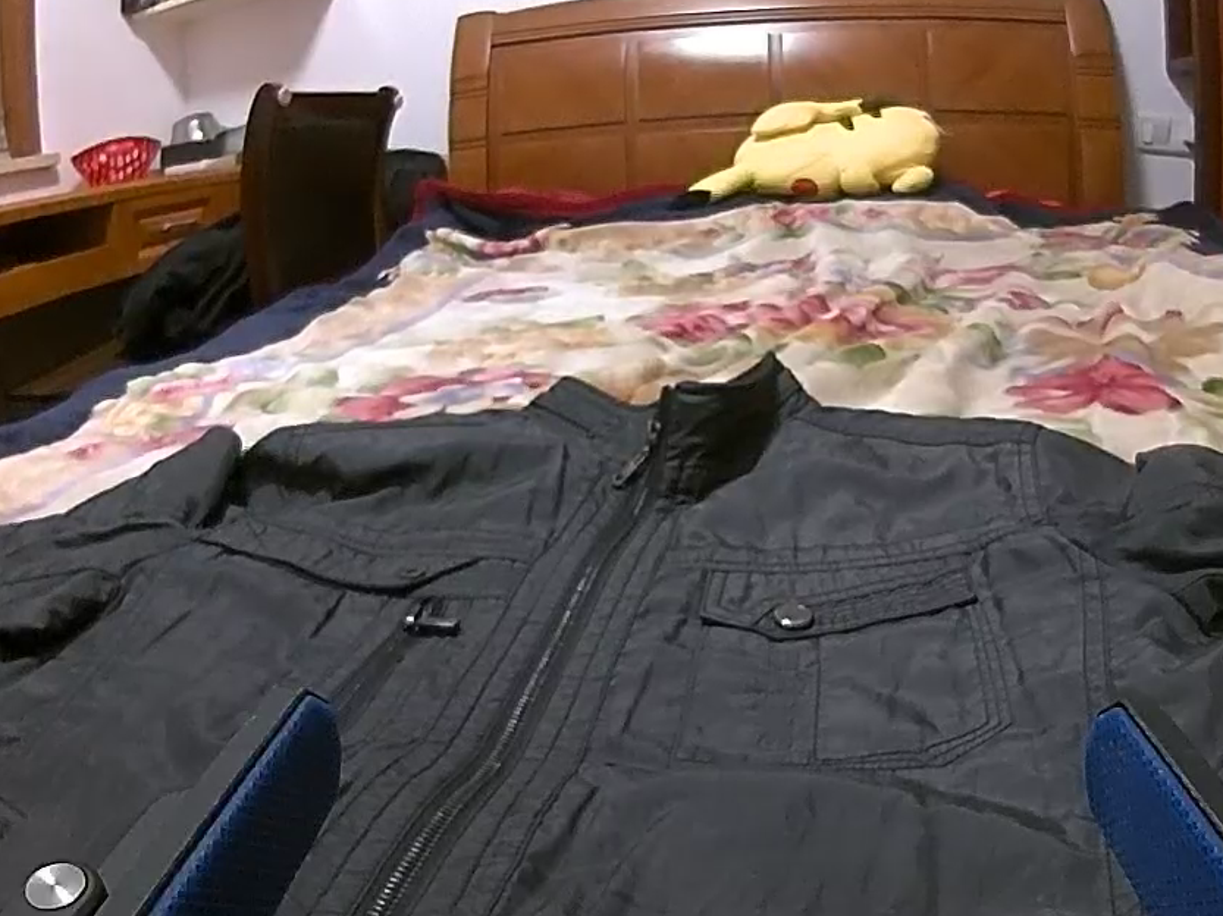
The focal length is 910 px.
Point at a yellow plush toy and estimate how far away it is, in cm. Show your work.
Pixel: (806, 150)
Edges: (737, 150), (936, 144)
Apparent span = sqrt((936 - 737)**2 + (150 - 144)**2) = 199 px
Physical span ~ 38.0 cm
Distance = focal length * physical span / apparent span = 910 * 38.0 / 199 = 173.8 cm
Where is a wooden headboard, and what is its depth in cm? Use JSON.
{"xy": [618, 90], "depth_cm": 185.7}
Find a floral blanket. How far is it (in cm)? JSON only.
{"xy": [1116, 335], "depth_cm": 76.2}
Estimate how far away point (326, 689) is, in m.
0.31
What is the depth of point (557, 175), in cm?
189.0
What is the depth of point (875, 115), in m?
1.65
